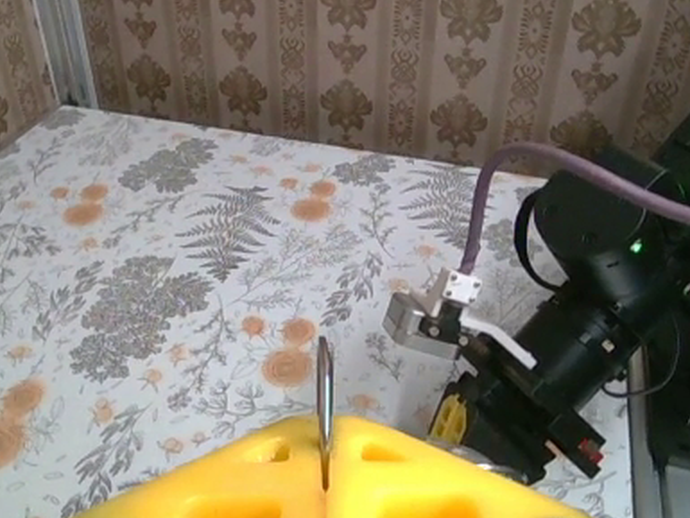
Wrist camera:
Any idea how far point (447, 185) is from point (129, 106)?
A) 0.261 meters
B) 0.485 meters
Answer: B
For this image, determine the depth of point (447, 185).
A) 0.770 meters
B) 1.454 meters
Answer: A
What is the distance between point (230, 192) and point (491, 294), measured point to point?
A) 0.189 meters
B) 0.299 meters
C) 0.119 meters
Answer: B
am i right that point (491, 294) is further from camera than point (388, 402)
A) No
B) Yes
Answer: B
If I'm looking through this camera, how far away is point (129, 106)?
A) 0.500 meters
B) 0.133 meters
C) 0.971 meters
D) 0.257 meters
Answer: C
